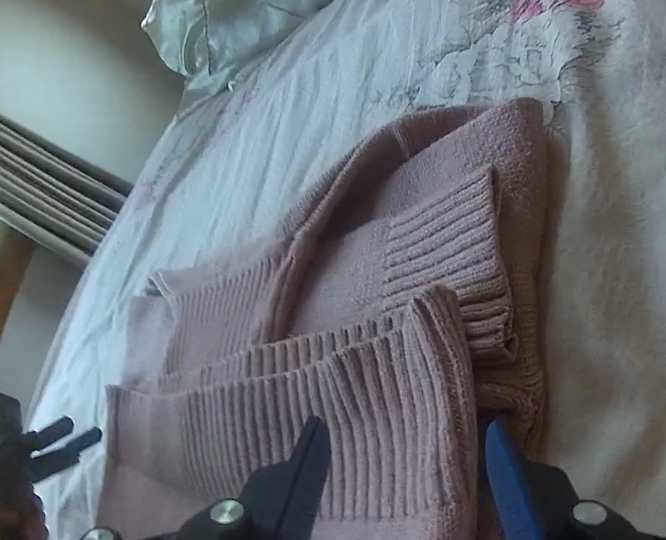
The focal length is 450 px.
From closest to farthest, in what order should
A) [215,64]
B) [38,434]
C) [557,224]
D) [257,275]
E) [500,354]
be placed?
[500,354], [557,224], [257,275], [38,434], [215,64]

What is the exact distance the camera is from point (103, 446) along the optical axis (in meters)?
0.497

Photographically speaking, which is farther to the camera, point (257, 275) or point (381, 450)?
point (257, 275)

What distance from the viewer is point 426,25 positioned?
1.150 feet

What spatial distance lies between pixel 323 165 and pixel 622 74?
24.0 cm

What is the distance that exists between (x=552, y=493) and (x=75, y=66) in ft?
7.097

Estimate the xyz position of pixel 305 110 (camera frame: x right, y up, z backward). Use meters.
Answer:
(-0.033, 0.168, -0.448)

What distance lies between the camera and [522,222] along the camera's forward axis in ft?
0.576

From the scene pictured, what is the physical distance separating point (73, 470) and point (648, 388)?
698 mm

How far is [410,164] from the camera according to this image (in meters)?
0.237

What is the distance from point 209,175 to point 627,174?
0.545 metres

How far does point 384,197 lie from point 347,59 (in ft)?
0.845

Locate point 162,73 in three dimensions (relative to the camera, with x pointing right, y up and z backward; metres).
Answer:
(-0.878, 0.988, -1.960)

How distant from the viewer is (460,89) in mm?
272

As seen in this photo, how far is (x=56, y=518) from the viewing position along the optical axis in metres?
0.503

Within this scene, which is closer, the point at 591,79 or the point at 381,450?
the point at 381,450

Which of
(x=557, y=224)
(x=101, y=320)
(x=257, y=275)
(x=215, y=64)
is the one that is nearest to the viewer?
(x=557, y=224)

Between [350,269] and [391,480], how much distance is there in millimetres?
117

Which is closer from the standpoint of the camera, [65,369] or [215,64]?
[65,369]

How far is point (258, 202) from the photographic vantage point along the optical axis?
1.399 feet

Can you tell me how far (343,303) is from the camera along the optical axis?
0.764 feet

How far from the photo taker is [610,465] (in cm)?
11.7

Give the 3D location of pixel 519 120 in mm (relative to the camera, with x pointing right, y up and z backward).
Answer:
(87, 75, -193)
